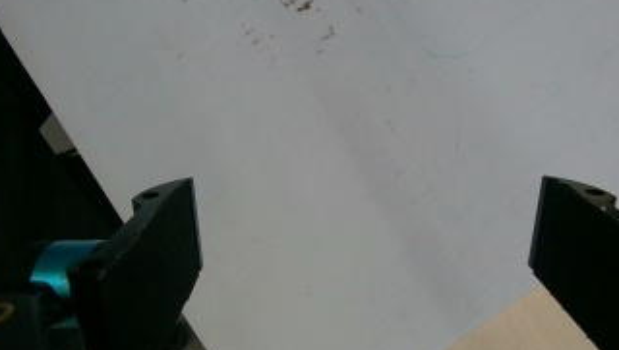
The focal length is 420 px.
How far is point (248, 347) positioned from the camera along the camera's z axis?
1.169 ft

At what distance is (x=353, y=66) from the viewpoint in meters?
0.365

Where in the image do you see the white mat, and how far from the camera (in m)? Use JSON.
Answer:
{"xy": [376, 136], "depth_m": 0.360}

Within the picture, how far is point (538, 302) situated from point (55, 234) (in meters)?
0.442

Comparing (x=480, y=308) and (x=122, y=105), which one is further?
(x=122, y=105)

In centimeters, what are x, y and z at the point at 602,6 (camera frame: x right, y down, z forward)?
(25.7, -14.7, 35.8)

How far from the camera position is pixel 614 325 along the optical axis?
7.5 cm

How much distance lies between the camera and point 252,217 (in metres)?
0.362

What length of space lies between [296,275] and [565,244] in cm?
28.5

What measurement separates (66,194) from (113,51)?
14.9 cm

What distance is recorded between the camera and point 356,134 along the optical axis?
1.185 feet

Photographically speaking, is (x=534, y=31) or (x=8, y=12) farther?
(x=8, y=12)

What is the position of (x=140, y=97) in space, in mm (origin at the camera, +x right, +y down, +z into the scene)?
(-149, -68, 373)

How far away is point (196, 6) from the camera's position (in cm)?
37.5

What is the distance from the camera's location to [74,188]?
0.417 meters

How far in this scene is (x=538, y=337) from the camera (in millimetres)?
348

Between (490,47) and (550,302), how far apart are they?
22.5cm

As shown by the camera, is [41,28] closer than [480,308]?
No
